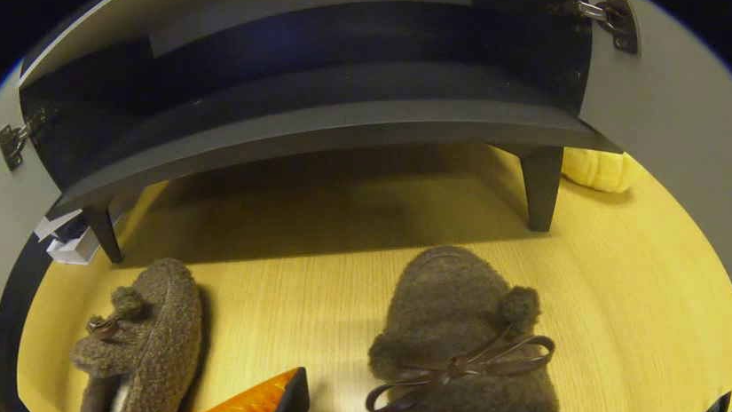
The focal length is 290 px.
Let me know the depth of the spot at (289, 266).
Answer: I'd say 0.215 meters.
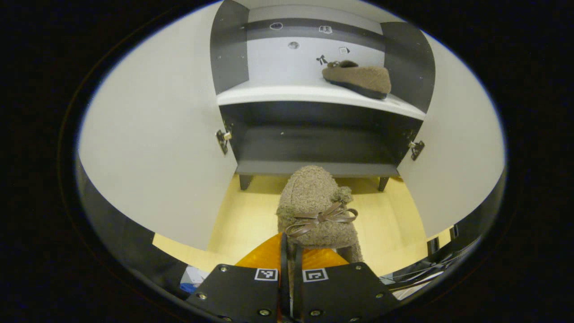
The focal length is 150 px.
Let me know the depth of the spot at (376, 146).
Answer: I'd say 0.253 meters.
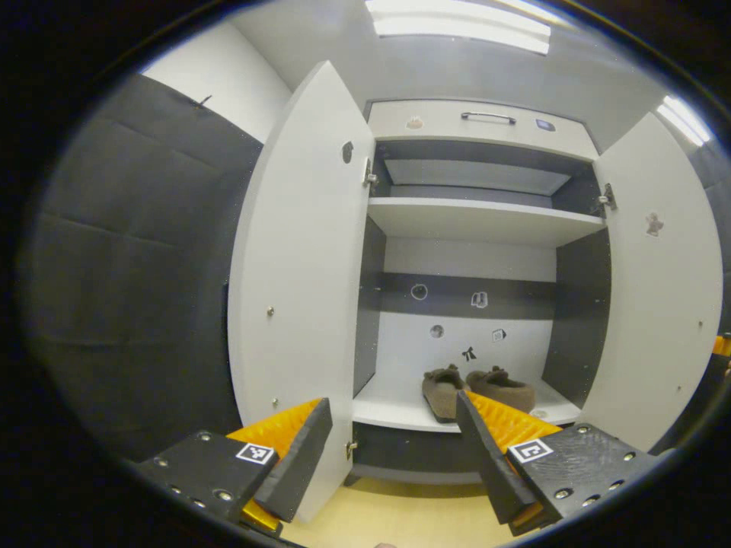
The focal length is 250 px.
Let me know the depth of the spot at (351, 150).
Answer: I'd say 0.352 meters.
